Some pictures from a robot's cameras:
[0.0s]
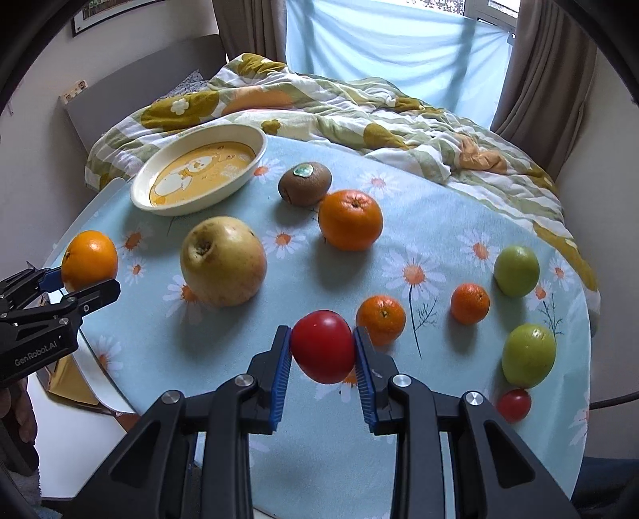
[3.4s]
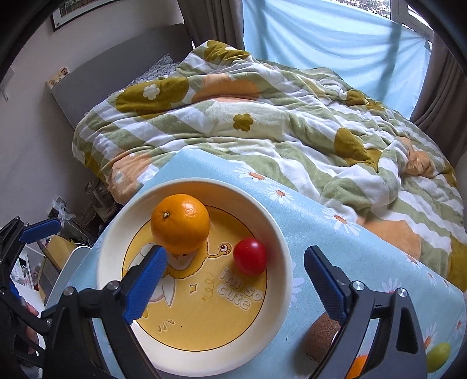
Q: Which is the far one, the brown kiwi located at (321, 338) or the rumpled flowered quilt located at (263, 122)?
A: The rumpled flowered quilt.
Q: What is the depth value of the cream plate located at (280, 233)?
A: 15.0cm.
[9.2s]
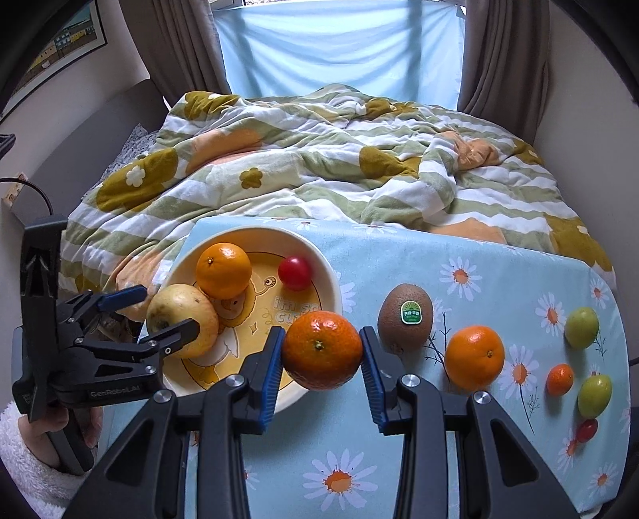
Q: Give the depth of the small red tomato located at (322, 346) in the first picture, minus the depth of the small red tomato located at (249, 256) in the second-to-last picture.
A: -4.7cm.
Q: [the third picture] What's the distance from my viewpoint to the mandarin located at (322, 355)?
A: 9.6cm.
